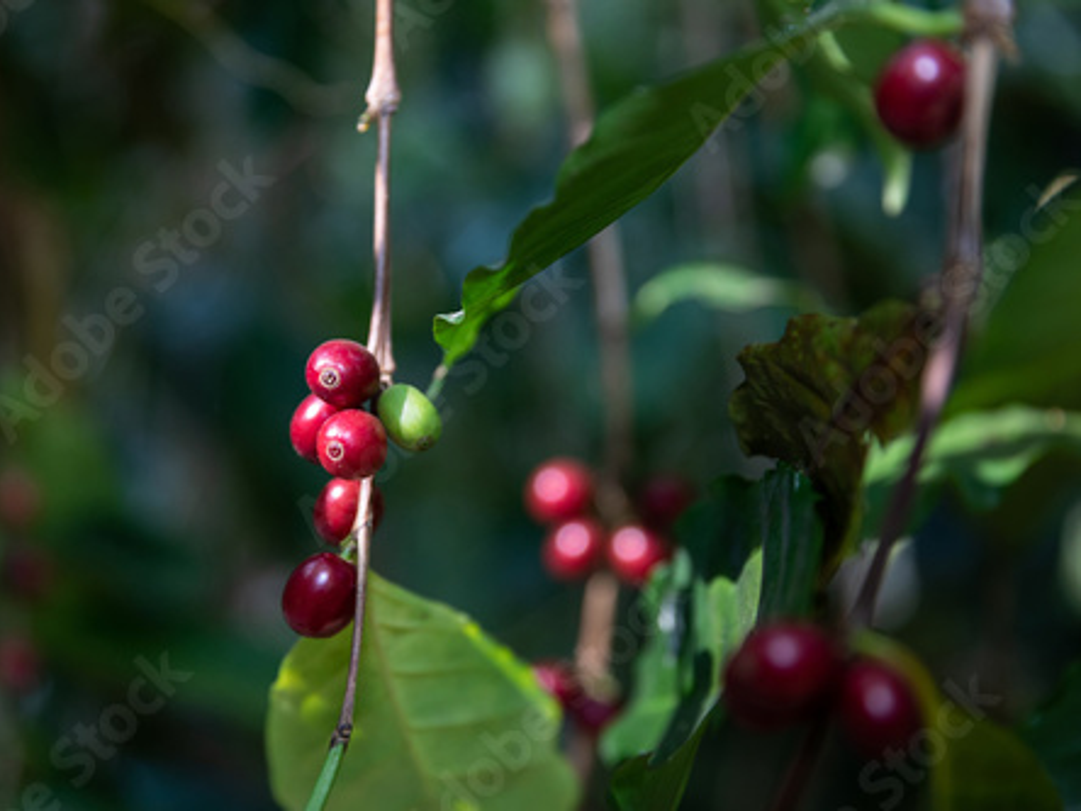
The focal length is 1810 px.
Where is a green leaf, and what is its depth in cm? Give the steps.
Location: (709, 622)
Edges: (619, 804), (787, 468)
Size in the image = sqrt((787 - 619)**2 + (804 - 468)**2) = 376 px
Actual size ~ 5.8 cm
Distance from the camera = focal length * actual size / size in the image = 1810 * 5.8 / 376 = 27.9 cm
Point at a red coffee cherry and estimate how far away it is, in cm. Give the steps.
Location: (782, 675)
Edges: (729, 707), (833, 641)
Size in the image = sqrt((833 - 729)**2 + (707 - 641)**2) = 123 px
Actual size ~ 1.6 cm
Distance from the camera = focal length * actual size / size in the image = 1810 * 1.6 / 123 = 23.5 cm
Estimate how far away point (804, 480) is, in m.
0.263
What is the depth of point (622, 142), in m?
0.242
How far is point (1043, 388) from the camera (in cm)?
35.3
